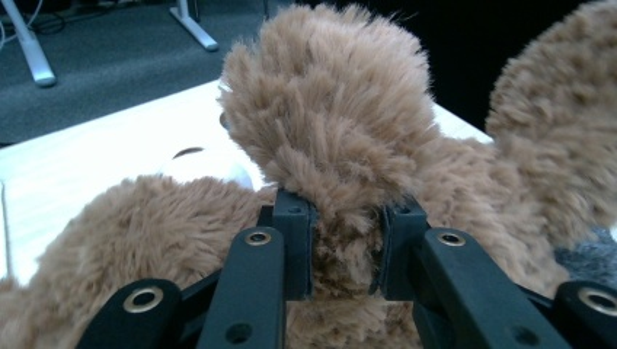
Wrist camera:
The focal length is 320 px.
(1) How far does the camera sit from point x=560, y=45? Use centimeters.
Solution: 10.7
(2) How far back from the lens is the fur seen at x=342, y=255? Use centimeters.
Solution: 8.4
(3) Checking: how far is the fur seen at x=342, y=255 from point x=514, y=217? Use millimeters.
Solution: 65
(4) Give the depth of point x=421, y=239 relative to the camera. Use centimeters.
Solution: 7.7
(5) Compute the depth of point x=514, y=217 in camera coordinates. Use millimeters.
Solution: 106
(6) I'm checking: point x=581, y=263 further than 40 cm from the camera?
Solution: nope
